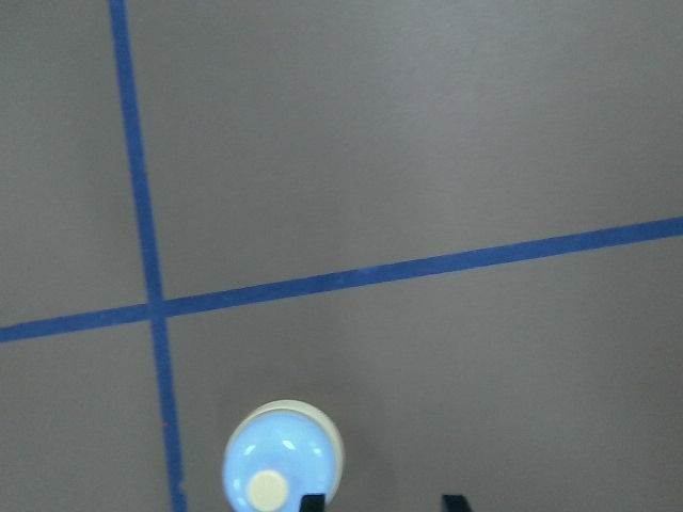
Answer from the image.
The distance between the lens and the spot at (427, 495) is 29.7cm.
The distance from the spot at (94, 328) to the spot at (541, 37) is 32.9cm.
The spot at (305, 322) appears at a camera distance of 30.4cm.
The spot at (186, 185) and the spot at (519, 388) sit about 24.0cm from each other.
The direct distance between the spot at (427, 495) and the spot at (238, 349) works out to 14.5cm.
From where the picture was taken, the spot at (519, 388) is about 29.6cm away.
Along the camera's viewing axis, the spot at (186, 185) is 31.0cm out.
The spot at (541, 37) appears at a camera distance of 29.6cm.
